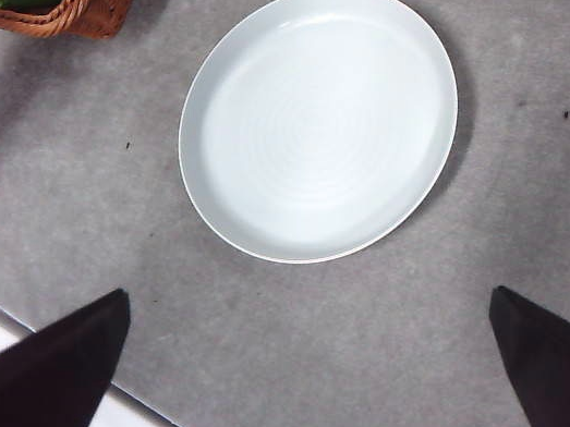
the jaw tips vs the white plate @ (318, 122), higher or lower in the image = lower
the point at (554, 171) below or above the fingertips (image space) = above
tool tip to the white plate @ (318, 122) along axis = 214 millimetres
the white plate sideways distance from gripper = right 6 millimetres
